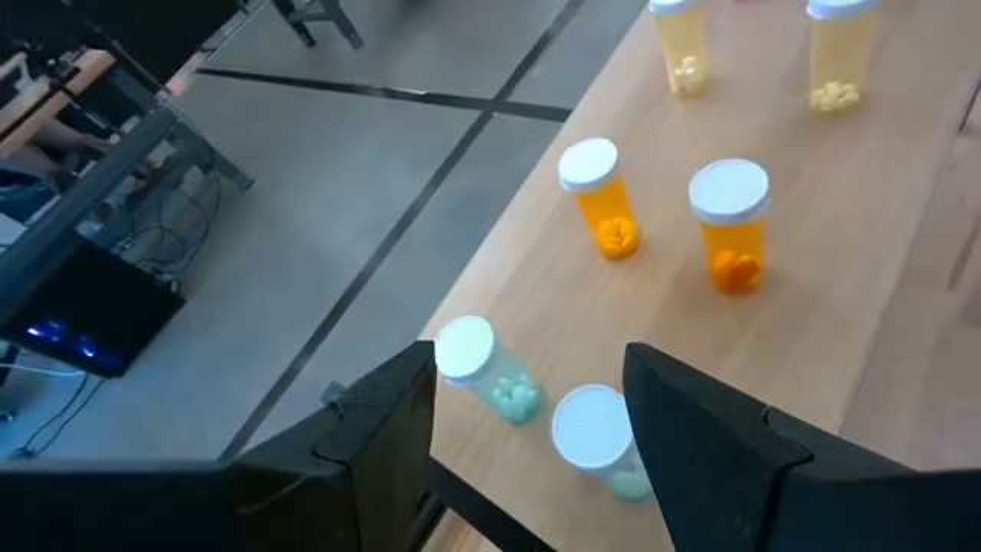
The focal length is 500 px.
I need to move sideways to line up with the white cap at pixel <730, 184>, and the move is 7.6 cm to the right.
The off-center distance of the yellow medicine bottle at pixel <590, 178> from the gripper centerline is 3.0 cm to the right.
Aligning the fingers with the yellow medicine bottle at pixel <590, 178>, as seen in the wrist camera, takes a vertical move of 2.4 cm up.
The yellow medicine bottle at pixel <590, 178> is at a depth of 20.9 cm.
